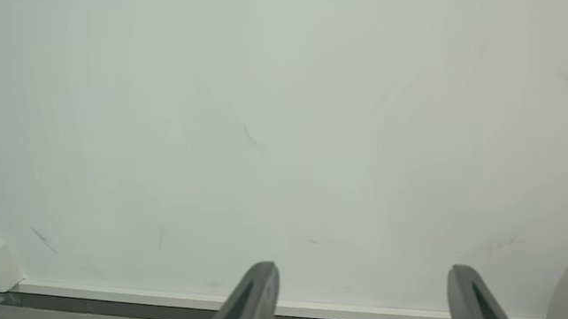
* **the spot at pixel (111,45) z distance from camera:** 683 millimetres.
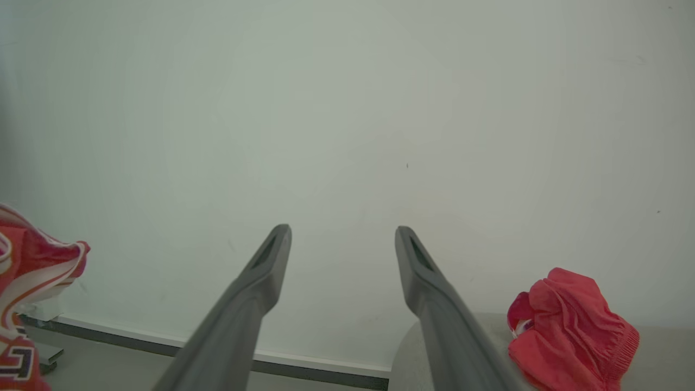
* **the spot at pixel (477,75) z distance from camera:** 512 millimetres.
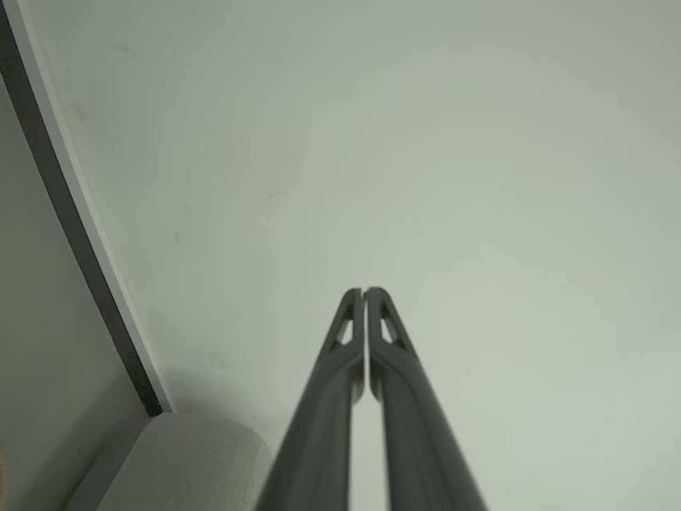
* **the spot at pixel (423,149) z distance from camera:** 525 millimetres.
